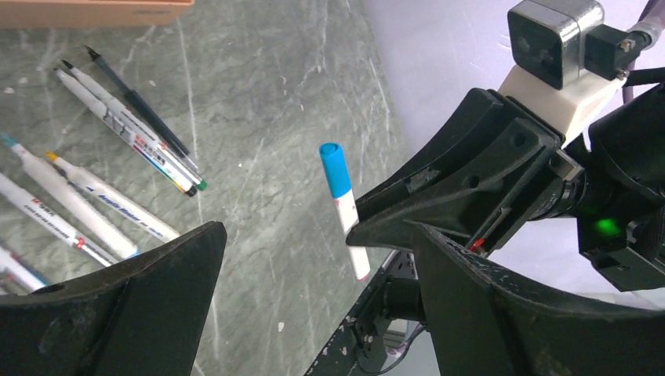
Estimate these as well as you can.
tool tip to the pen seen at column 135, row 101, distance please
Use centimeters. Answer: Approx. 21 centimeters.
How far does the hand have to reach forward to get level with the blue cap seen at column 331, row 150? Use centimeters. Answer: Approx. 4 centimeters.
